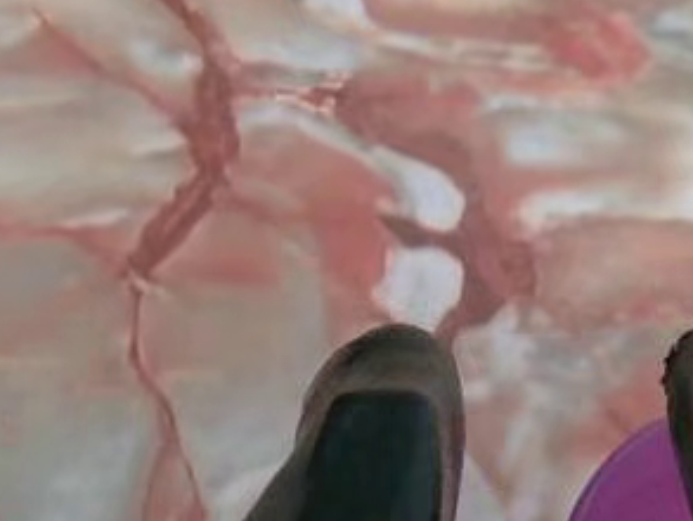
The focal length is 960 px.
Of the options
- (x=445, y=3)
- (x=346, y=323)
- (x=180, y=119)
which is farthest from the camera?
(x=445, y=3)

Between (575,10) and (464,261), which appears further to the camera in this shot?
(575,10)

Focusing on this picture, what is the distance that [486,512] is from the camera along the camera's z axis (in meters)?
0.205

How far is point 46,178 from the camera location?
26.2cm

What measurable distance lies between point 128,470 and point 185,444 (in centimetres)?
1.3

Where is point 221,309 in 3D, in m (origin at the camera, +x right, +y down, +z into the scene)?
(-0.030, 0.012, 0.238)

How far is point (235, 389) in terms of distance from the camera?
0.222 metres

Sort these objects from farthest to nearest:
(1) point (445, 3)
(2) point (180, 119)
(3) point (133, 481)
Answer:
(1) point (445, 3) > (2) point (180, 119) > (3) point (133, 481)

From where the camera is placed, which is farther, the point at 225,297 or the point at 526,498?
the point at 225,297

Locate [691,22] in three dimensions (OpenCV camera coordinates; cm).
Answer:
(12.6, -8.6, 34.4)

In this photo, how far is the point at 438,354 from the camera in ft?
0.326

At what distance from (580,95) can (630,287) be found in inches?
3.17

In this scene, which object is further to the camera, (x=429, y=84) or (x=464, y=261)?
(x=429, y=84)

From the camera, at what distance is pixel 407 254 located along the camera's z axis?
25.5 centimetres

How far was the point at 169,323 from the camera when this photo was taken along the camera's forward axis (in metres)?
0.233

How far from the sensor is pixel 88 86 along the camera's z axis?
28.9cm

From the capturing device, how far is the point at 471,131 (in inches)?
11.48

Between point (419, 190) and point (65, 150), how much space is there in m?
0.098

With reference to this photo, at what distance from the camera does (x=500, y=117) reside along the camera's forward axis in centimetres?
29.7

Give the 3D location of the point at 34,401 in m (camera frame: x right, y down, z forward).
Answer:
(-0.069, 0.032, 0.216)

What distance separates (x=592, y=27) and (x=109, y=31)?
161mm

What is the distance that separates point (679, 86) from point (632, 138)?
1.45 inches

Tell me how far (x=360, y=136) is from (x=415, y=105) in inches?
0.91
